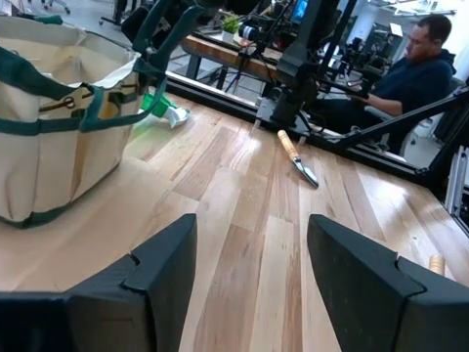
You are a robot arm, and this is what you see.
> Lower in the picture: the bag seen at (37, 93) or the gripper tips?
The gripper tips are lower in the picture.
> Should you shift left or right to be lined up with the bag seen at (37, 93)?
I'm going with left.
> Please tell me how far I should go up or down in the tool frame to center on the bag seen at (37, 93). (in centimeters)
It's 3.6cm up in the gripper's frame.
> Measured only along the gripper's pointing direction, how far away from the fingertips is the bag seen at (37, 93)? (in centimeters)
It's 13.4cm.
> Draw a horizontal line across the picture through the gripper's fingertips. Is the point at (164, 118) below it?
No.
